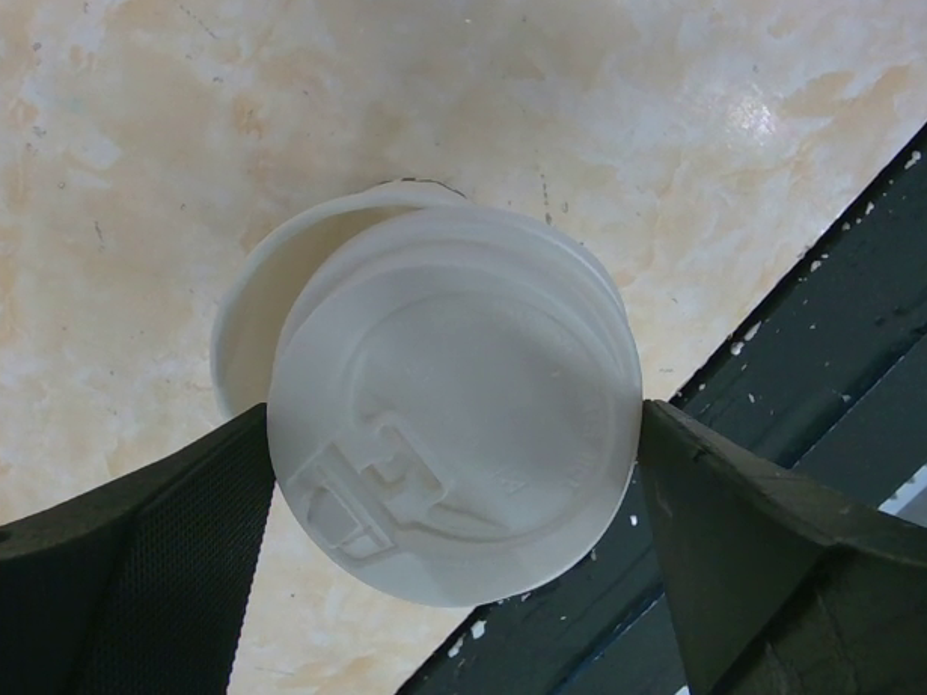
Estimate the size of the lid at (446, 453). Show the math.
Real span ≈ 8.5 cm
Edge pixels: (422, 602), (488, 210)
Span in pixels = sqrt((488 - 422)^2 + (602 - 210)^2) = 398 px
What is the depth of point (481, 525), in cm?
13.4
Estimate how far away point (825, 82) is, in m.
0.245
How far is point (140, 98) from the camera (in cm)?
23.0
